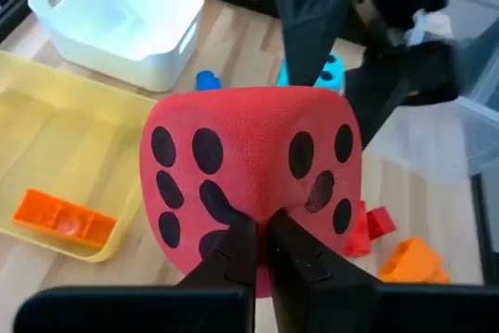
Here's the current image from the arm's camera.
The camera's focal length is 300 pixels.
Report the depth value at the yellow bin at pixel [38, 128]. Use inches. 15.0 in
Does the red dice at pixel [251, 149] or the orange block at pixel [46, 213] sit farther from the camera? The orange block
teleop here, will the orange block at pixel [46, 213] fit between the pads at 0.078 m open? Yes
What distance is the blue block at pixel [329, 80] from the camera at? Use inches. 15.7 in
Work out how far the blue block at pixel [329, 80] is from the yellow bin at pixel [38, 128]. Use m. 0.385 m
